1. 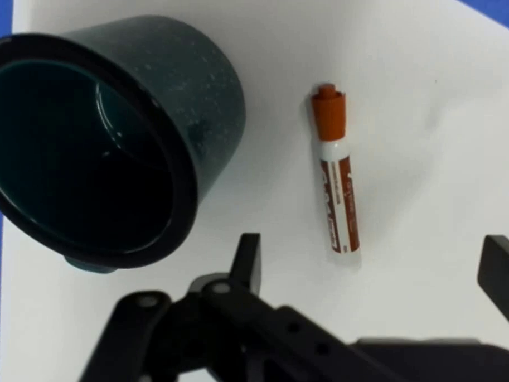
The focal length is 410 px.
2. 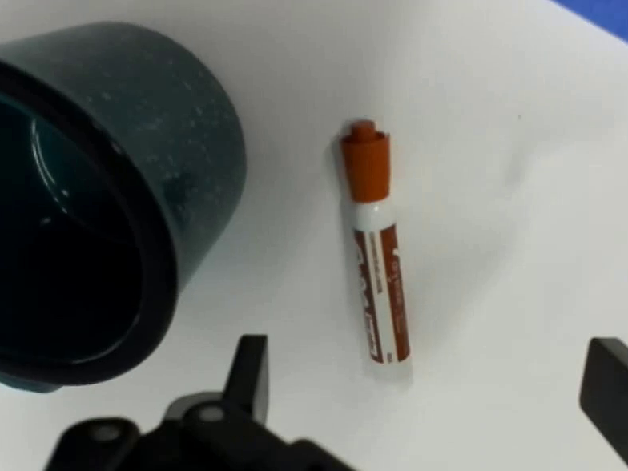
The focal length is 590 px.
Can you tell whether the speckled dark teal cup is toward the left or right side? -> Left
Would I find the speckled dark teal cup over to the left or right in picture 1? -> Left
